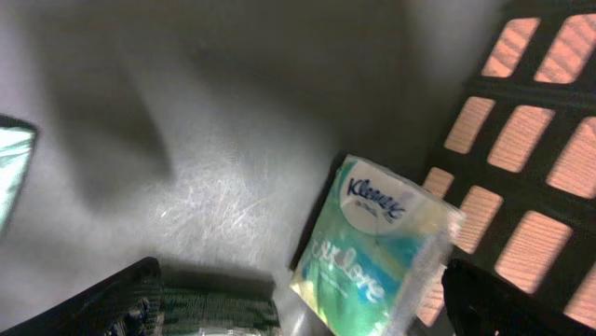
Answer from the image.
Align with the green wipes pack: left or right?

Right

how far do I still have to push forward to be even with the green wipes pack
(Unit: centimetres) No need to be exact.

Approx. 2 centimetres

